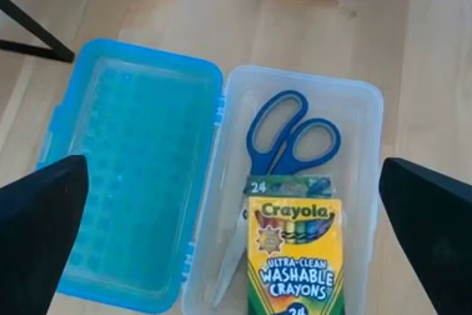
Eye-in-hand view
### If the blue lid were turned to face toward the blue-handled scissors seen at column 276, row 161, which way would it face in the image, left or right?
right

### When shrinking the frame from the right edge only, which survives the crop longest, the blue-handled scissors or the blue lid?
the blue lid

